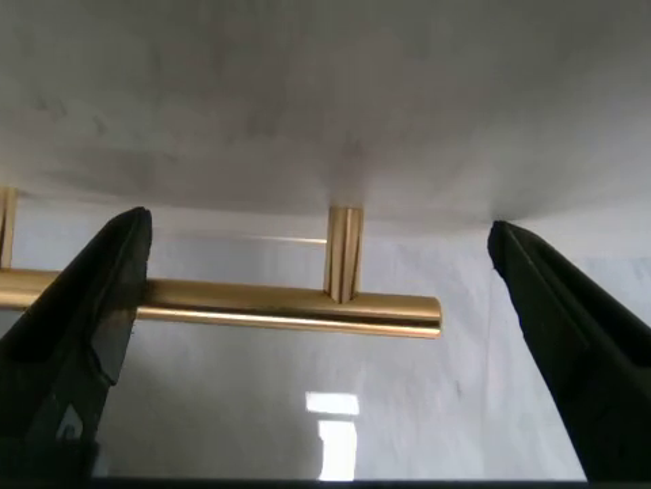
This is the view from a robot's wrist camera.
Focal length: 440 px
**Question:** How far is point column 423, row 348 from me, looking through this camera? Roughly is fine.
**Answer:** Close to 53 centimetres.

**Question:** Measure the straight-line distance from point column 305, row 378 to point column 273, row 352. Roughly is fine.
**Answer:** Around 5 centimetres.

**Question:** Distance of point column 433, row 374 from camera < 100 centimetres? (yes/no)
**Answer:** yes

